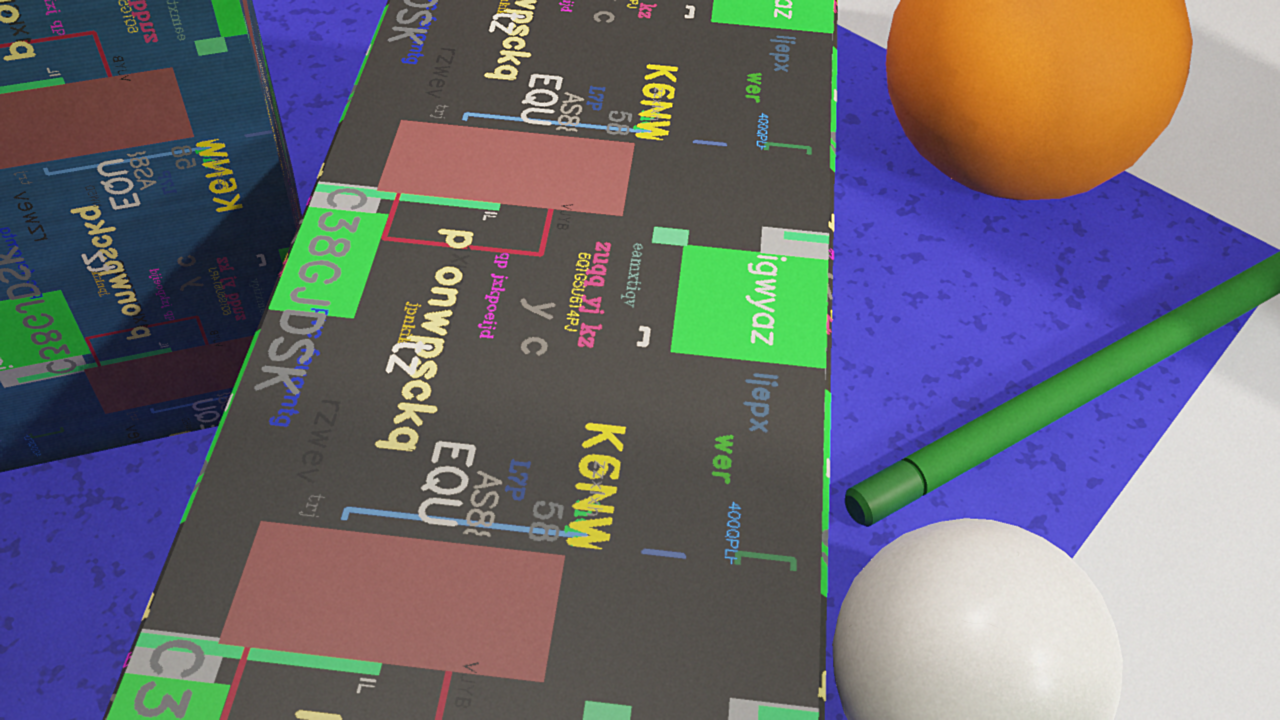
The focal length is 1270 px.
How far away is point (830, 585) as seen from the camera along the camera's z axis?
0.742 feet

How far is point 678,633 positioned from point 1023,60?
16.0 centimetres

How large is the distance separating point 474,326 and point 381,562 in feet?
0.115

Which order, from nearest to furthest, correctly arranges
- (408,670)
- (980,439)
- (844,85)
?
(408,670) < (980,439) < (844,85)

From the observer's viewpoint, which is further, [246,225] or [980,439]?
[980,439]

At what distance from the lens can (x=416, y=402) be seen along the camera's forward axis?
0.153 metres

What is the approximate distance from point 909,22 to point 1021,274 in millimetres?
59

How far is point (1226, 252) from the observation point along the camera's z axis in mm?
282

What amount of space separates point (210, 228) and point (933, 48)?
0.147m

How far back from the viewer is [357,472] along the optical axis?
14.7 cm

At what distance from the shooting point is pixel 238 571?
138 mm

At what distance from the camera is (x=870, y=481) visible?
0.232 meters

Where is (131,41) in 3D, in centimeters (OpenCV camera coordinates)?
(-7.1, -4.4, 17.6)

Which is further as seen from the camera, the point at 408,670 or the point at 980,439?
the point at 980,439

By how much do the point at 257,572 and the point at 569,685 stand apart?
3.7 cm

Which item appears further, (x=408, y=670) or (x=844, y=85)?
(x=844, y=85)

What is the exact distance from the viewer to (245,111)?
190 millimetres

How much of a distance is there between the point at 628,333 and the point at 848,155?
0.153m

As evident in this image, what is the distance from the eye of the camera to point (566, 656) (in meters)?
0.133

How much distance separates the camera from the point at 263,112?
191 mm

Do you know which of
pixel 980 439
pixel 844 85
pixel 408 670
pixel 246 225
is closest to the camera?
pixel 408 670

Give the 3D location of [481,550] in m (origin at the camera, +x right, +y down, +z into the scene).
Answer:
(-0.018, 0.021, 0.141)

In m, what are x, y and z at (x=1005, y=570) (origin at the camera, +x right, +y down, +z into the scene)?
(0.052, 0.030, 0.180)
